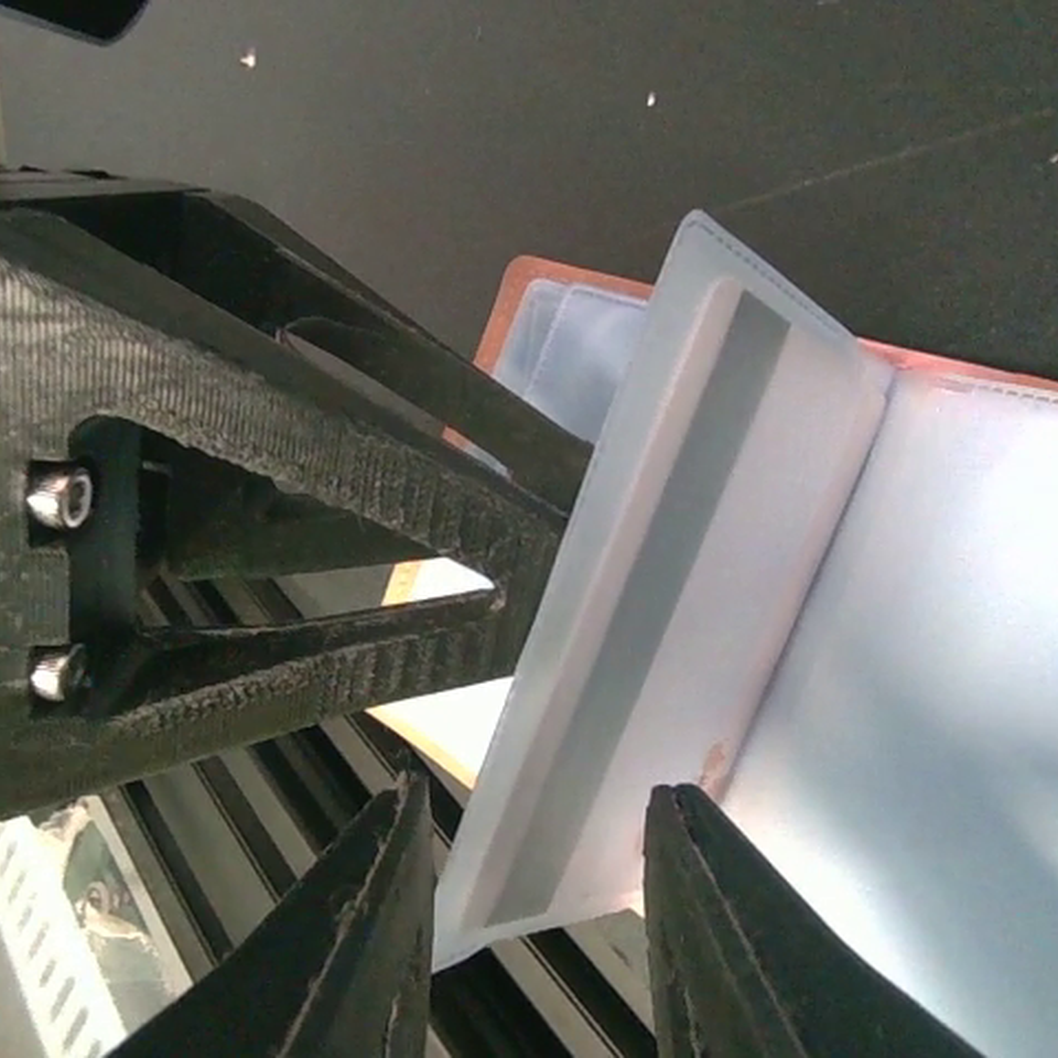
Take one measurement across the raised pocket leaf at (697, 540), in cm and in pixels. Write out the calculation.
Physical span ~ 8.7 cm
Opposite edges: (559, 923), (790, 287)
Span in the image = sqrt((790 - 559)**2 + (923 - 287)**2) = 677 px
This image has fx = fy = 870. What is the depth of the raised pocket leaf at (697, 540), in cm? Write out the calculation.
Distance from the camera = focal length * physical span / span in the image = 870 * 8.7 / 677 = 11.2 cm
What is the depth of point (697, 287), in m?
0.088
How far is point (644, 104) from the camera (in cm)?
17.6
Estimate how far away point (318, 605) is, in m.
0.230
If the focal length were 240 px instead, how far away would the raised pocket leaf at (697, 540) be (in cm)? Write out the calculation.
Distance from the camera = focal length * physical span / span in the image = 240 * 8.7 / 677 = 3.1 cm
